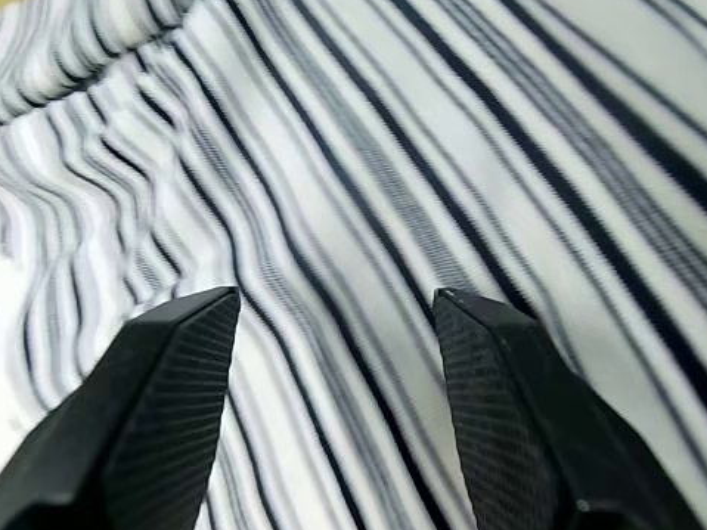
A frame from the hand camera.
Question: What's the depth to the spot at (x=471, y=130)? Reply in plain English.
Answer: From the viewpoint of this photo, the spot at (x=471, y=130) is 10.8 cm away.

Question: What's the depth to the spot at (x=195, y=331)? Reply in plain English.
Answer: From the viewpoint of this photo, the spot at (x=195, y=331) is 7.6 cm away.

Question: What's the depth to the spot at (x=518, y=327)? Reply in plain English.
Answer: From the viewpoint of this photo, the spot at (x=518, y=327) is 7.1 cm away.

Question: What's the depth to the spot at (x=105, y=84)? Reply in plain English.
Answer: From the viewpoint of this photo, the spot at (x=105, y=84) is 16.8 cm away.

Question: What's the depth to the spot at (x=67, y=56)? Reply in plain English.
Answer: From the viewpoint of this photo, the spot at (x=67, y=56) is 17.5 cm away.

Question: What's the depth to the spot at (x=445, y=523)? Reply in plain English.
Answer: From the viewpoint of this photo, the spot at (x=445, y=523) is 10.0 cm away.

